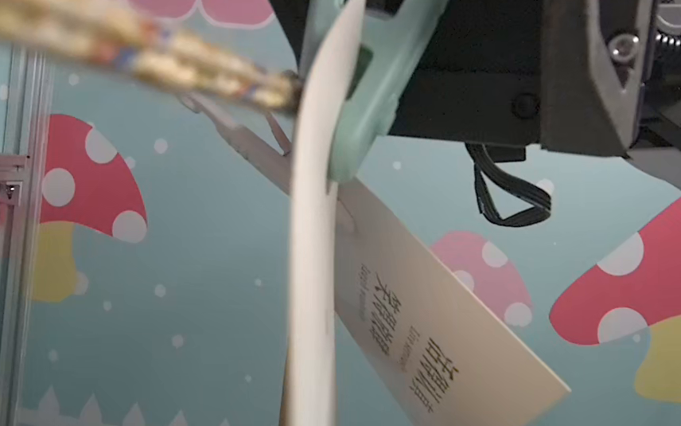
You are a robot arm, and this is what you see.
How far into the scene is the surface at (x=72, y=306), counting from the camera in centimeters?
68.9 centimeters.

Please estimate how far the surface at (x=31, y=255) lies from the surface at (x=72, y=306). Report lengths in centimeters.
8.3 centimeters.

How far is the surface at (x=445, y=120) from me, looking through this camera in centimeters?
17.2 centimeters.

